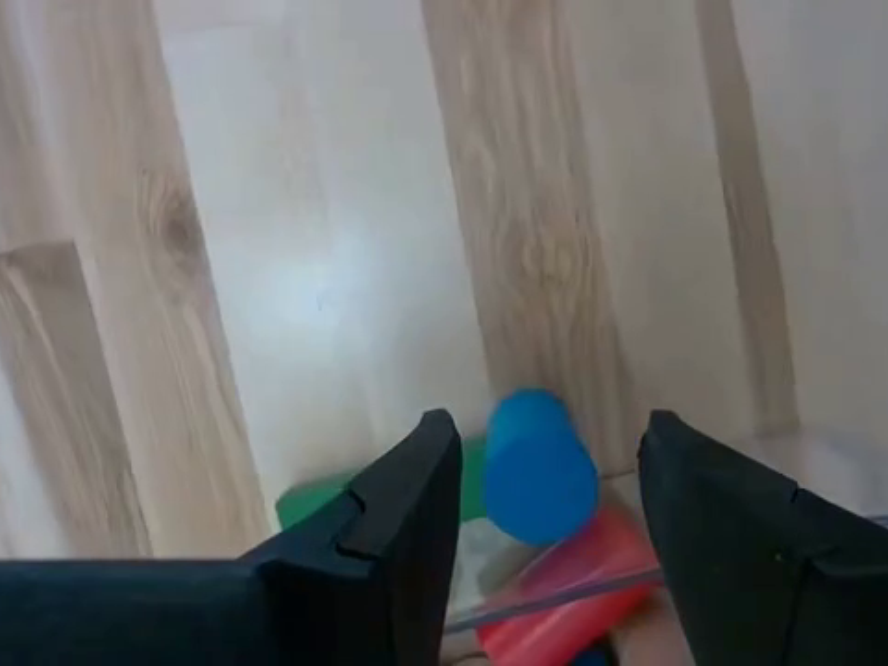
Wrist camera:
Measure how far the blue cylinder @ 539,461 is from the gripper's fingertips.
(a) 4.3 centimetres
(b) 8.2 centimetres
(a)
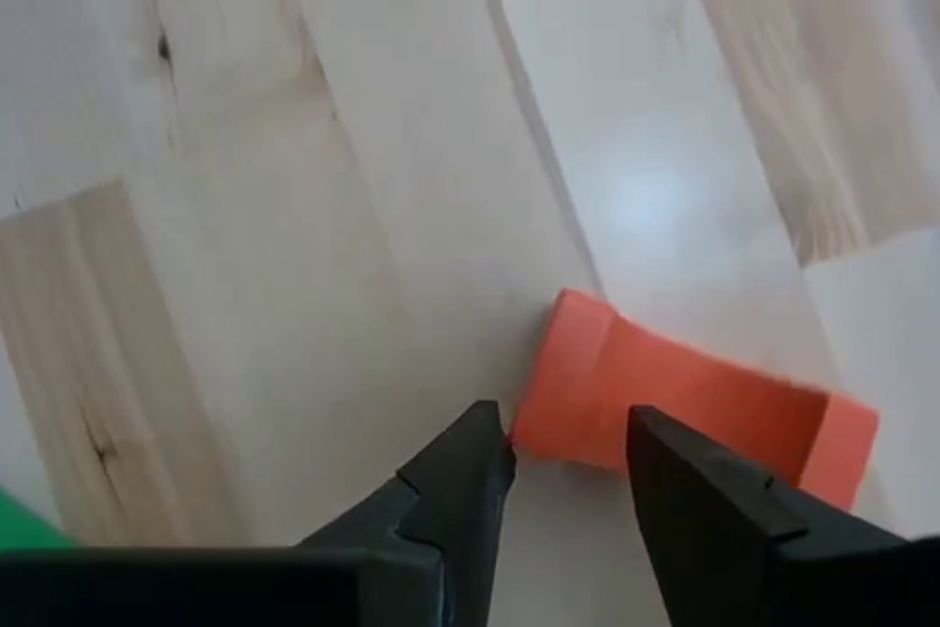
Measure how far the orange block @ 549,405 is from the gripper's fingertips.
0.6 centimetres.
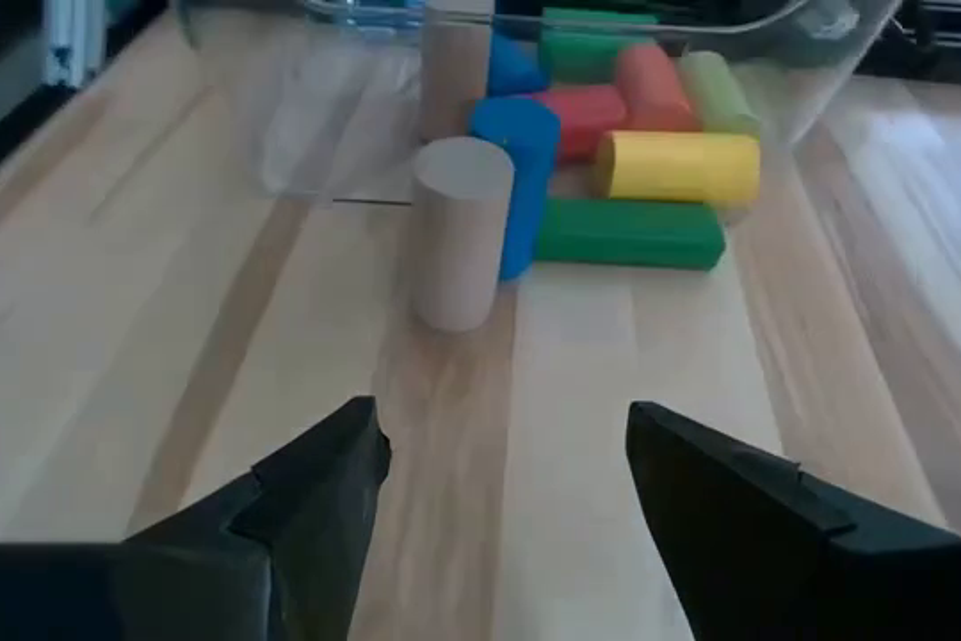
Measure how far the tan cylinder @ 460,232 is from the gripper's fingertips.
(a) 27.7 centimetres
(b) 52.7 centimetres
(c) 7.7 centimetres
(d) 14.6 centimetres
(c)
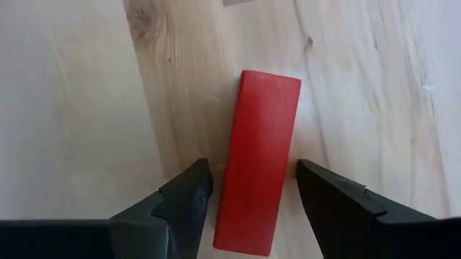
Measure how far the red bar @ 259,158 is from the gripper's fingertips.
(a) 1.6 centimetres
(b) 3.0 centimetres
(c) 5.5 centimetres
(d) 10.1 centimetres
(a)
